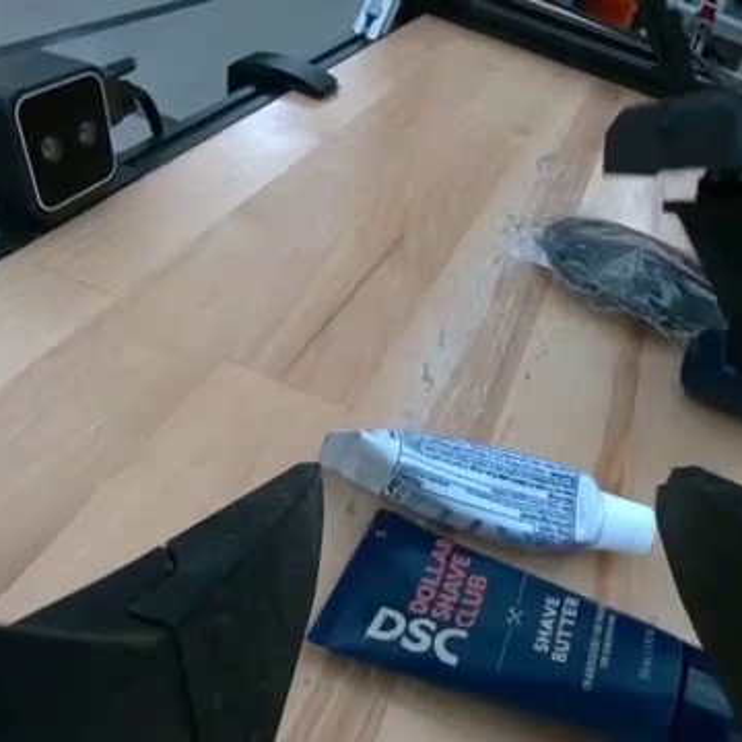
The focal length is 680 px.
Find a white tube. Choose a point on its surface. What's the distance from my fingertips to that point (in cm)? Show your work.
Where the fingertips would meet: at (487, 491), depth ≈ 10.9 cm
White tube: at (483, 491), depth ≈ 17.9 cm
Forward = object depth − fingertip depth = 17.9 − 10.9 = 7.0 cm
Right of the fingertips ≈ 0.6 cm
Down from the fingertips ≈ 1.2 cm
Distance = √(forward² + right² + down²) = √(7.0² + 0.6² + 1.2²) = 7.1 cm
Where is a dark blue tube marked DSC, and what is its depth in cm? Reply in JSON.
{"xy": [473, 619], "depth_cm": 15.8}
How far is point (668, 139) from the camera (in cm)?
18.2
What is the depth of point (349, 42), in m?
0.455
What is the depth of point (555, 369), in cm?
25.8
